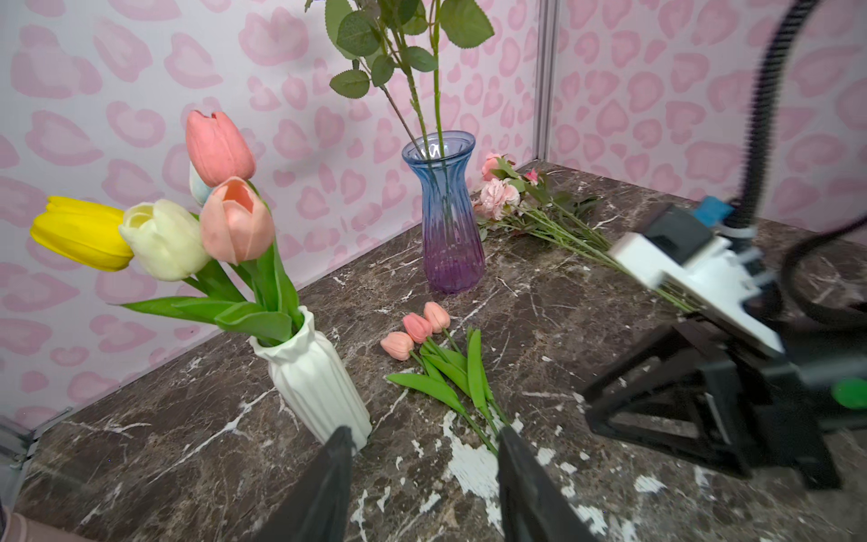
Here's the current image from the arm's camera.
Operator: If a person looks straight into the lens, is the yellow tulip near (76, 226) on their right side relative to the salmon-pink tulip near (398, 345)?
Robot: Yes.
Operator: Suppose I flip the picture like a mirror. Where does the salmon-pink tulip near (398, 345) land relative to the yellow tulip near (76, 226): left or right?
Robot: Left.
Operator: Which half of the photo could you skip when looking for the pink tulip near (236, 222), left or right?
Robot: Right.
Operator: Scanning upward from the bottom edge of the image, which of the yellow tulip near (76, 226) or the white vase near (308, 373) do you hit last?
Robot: The yellow tulip.
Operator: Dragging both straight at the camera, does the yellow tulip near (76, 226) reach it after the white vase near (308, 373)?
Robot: No.
